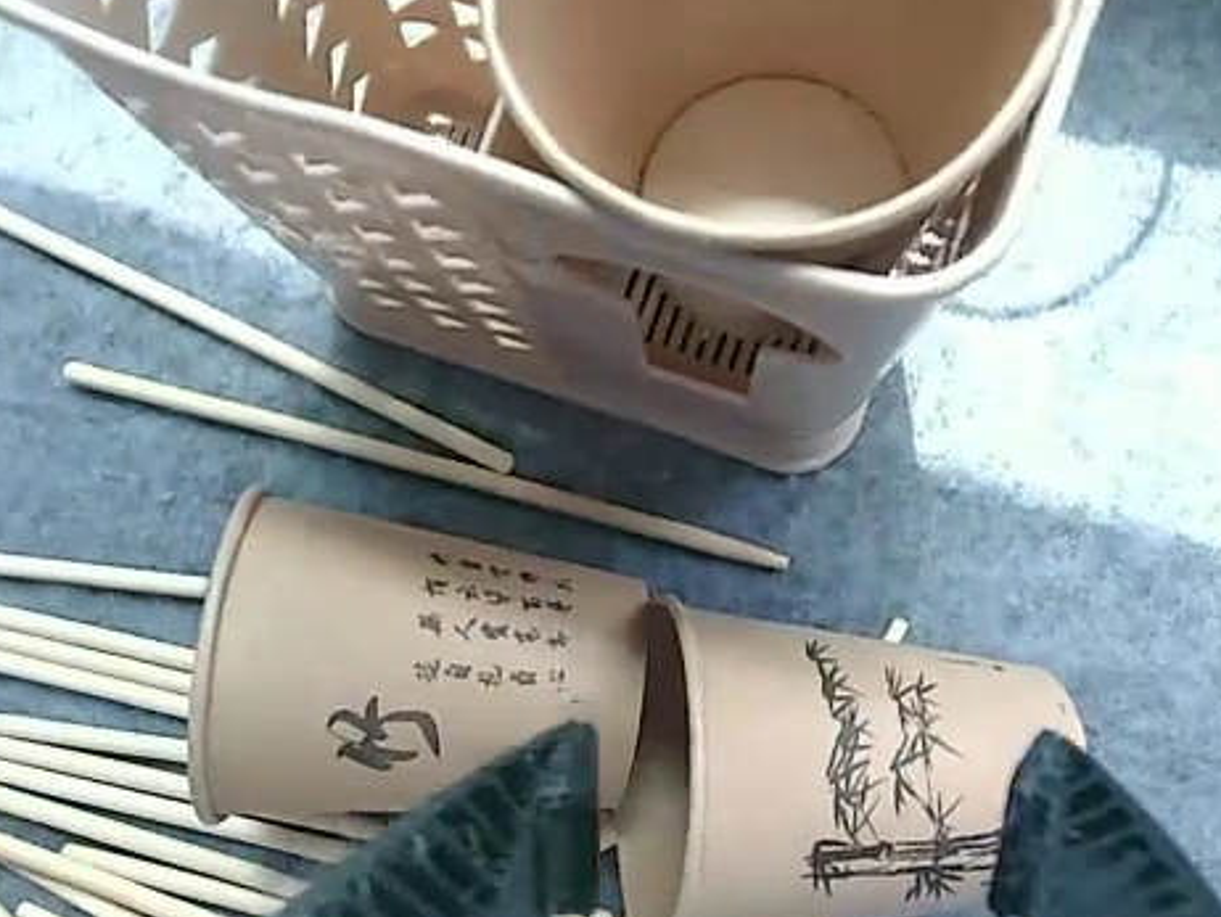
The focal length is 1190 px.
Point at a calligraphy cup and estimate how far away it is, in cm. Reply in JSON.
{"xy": [416, 664], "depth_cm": 23.6}
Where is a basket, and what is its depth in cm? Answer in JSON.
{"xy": [273, 59], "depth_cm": 24.1}
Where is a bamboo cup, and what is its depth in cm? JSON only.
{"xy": [857, 770], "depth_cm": 22.7}
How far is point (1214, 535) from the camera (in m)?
0.300
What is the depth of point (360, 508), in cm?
30.4
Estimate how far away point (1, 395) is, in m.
0.310
